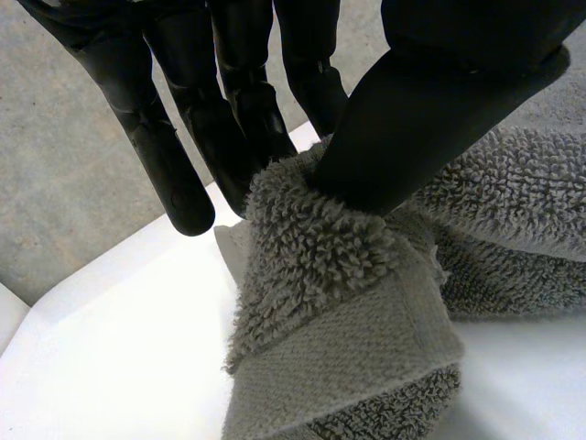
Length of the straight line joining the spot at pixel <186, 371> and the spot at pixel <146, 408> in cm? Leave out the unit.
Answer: 3.2
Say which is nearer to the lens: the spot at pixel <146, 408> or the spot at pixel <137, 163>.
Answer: spot at pixel <146, 408>
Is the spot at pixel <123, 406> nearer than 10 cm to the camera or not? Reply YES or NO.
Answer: NO
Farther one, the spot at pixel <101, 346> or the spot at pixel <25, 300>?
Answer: spot at pixel <25, 300>
